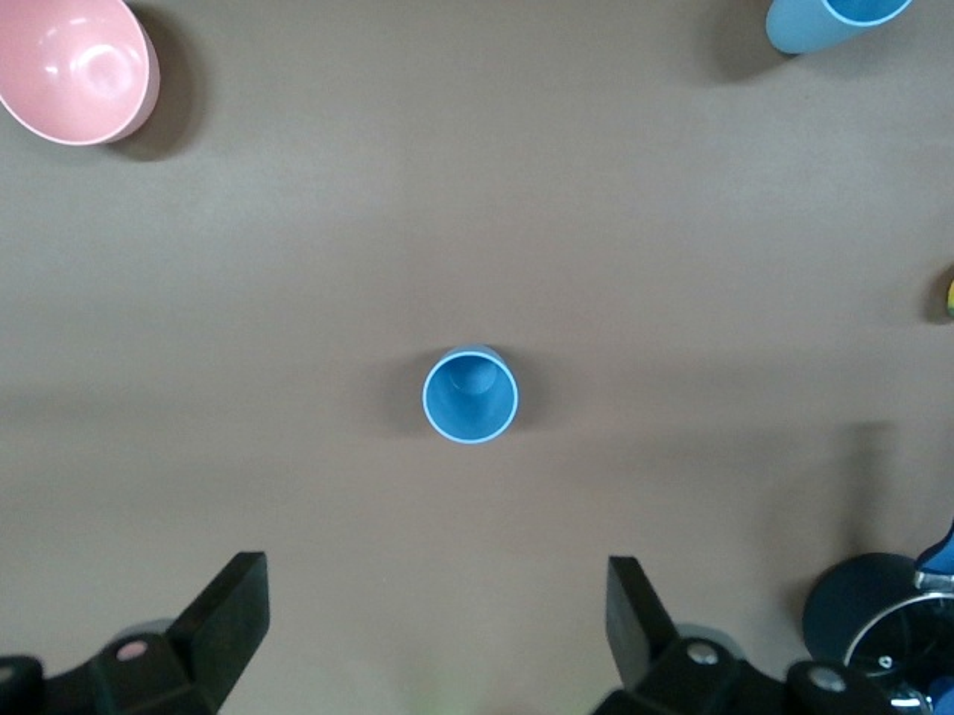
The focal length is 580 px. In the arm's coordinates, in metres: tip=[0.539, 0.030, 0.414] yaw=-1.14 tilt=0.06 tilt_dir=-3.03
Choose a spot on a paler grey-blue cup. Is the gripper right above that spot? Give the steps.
Paler grey-blue cup: pixel (471, 395)
Where the gripper would land: (471, 358)
Error right in the picture ≈ -0.002 m
Error up in the picture ≈ -0.045 m
Picture right, in the arm's axes = (cos(yaw), sin(yaw)) = (cos(-1.14), sin(-1.14)) = (0.418, -0.909)
Picture up, in the arm's axes = (-sin(yaw), cos(yaw)) = (0.909, 0.418)
Move = error right × picture right + error up × picture up = -0.002 × (0.418, -0.909) + (-0.045) × (0.909, 0.418) = (-0.042, -0.017) m
New position = tip + move = (0.539, 0.030) + (-0.042, -0.017) = (0.497, 0.013) m
Distance to move = √((-0.042)² + (-0.017)²) = 0.045 m
Lined up (within 0.02 m)? 0.045 ≥ 0.02, so no
